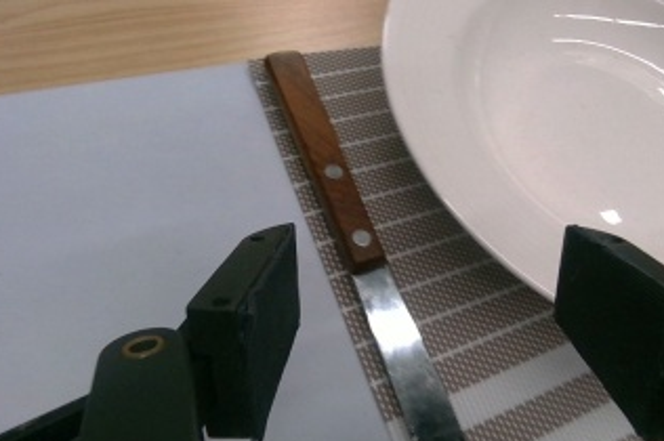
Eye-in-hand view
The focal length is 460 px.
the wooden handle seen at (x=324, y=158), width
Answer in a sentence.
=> The estimated width of the wooden handle seen at (x=324, y=158) is 1.3 centimeters.
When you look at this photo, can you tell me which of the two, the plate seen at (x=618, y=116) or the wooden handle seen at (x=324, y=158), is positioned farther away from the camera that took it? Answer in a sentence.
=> Of the plate seen at (x=618, y=116) and the wooden handle seen at (x=324, y=158), the one sitting further away is the plate.
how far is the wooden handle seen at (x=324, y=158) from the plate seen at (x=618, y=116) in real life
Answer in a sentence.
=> The segment joining the plate seen at (x=618, y=116) and the wooden handle seen at (x=324, y=158) has a length of 13.8 centimeters.
